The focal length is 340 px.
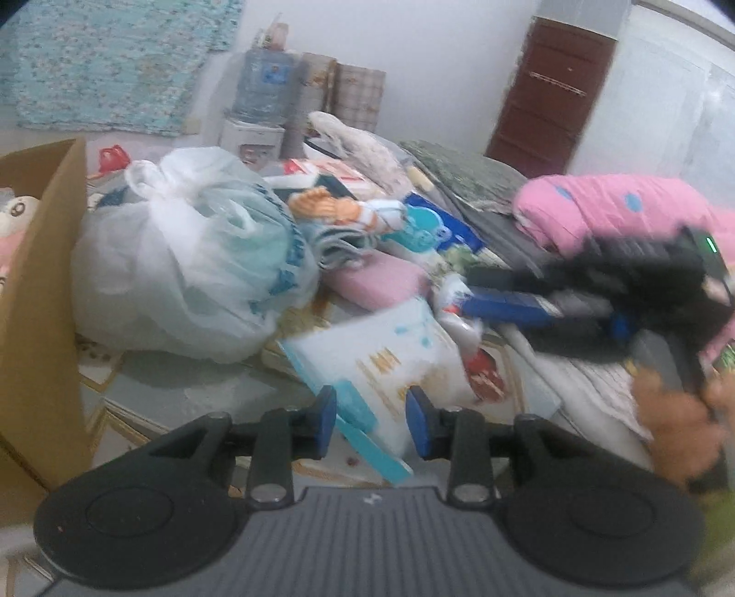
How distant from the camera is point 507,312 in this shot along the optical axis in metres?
0.204

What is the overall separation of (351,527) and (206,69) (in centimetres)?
193.6

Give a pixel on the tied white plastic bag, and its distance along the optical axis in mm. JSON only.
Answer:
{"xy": [184, 271], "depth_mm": 194}

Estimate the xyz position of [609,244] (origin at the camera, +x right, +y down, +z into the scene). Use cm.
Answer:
(13.0, -3.7, 15.1)

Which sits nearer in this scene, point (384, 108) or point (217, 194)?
point (217, 194)

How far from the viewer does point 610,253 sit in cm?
14.9

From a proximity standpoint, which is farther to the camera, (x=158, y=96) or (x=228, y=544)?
(x=158, y=96)

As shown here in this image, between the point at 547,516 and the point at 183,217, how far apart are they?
0.241 meters

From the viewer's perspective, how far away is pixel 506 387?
313 mm

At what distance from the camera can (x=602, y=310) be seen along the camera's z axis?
0.617ft

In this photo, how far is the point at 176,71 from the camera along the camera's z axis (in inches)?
46.01

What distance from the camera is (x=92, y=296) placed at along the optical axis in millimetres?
180

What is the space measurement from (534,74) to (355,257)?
2.992 metres

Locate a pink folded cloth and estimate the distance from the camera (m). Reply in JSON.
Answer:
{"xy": [377, 280], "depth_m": 0.334}

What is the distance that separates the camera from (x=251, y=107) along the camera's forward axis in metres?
1.401

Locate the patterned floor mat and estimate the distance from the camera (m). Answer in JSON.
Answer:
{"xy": [138, 381], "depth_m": 0.202}

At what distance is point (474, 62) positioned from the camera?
2013mm

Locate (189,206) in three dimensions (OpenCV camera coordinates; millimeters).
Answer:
(-127, -74, 209)

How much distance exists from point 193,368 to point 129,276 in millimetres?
83

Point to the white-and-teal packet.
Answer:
[386, 368]

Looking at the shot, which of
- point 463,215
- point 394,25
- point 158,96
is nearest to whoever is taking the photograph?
point 463,215

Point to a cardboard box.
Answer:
(42,299)
